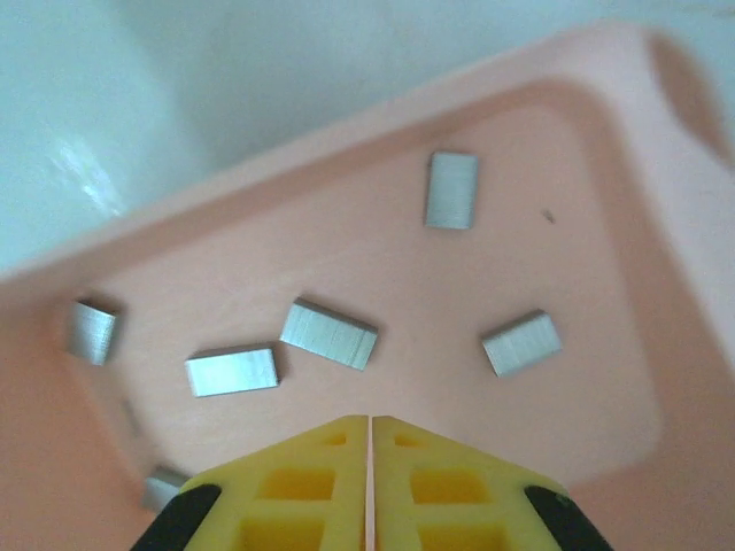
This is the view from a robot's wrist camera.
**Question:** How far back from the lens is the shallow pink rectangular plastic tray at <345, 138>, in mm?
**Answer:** 107

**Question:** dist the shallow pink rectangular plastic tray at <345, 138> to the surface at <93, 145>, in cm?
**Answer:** 7.6

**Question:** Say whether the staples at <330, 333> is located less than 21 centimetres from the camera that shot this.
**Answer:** Yes.

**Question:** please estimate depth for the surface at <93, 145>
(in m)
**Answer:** 0.128

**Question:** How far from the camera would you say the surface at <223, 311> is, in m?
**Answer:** 0.136

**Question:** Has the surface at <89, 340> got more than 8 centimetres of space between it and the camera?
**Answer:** Yes.

